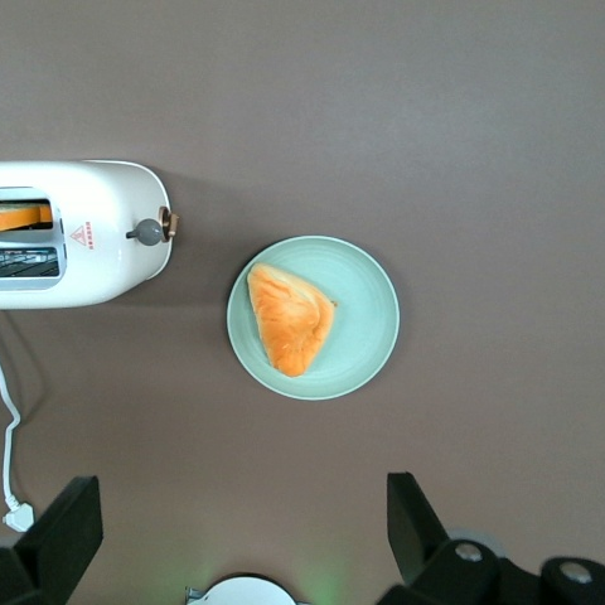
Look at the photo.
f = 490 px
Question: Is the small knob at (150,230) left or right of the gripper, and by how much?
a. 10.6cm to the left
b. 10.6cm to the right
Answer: a

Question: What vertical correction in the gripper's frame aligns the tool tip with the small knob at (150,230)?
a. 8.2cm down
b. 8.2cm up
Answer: b

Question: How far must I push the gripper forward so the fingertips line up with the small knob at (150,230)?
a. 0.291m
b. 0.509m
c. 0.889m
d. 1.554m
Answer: a

